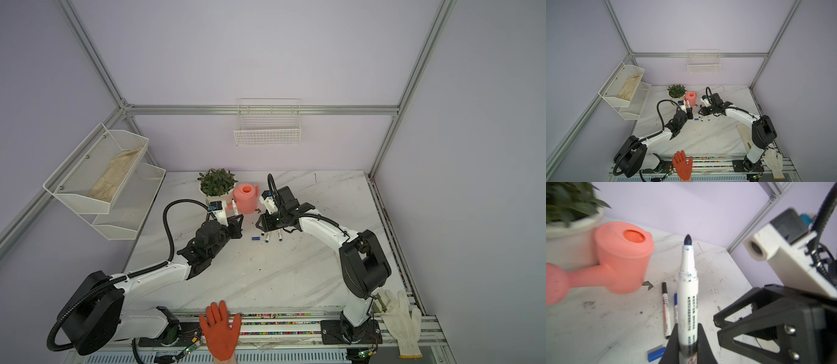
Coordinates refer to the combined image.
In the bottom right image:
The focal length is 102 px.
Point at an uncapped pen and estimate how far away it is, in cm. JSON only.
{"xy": [687, 292], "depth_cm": 6.0}
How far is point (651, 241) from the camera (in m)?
0.22
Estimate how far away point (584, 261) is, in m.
0.19
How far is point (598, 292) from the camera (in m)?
0.22
